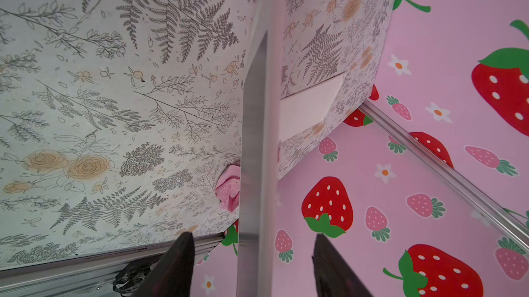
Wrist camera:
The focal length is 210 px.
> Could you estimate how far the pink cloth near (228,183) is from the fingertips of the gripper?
38.7 cm
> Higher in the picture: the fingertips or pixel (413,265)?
the fingertips
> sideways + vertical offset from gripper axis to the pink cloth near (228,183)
left 6.7 cm / down 24.1 cm
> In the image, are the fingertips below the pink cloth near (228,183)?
yes
